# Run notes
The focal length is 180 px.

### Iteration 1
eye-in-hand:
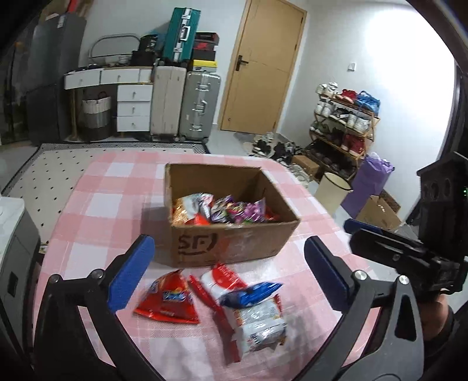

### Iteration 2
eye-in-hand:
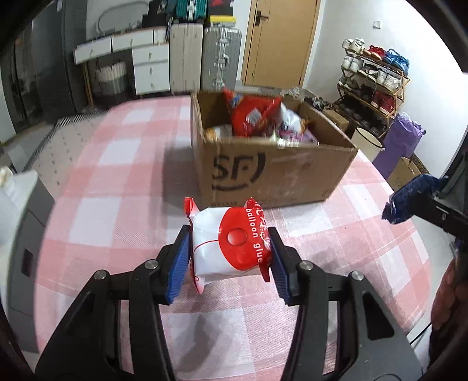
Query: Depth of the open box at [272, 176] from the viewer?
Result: 0.22 m
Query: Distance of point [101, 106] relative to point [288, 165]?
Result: 2.56 m
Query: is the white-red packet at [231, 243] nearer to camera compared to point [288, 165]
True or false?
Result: true
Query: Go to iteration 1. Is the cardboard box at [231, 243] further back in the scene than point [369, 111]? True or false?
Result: false
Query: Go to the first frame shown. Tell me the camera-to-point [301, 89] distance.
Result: 2.65 m
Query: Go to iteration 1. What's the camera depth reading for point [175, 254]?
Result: 0.28 m
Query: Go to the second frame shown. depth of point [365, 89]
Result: 1.39 m
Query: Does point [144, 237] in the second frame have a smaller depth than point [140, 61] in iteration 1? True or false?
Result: true
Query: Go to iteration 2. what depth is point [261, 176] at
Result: 0.22 m
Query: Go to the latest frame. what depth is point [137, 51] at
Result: 1.38 m
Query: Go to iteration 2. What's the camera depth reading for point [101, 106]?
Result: 1.77 m
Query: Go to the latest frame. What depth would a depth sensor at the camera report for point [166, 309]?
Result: 0.18 m
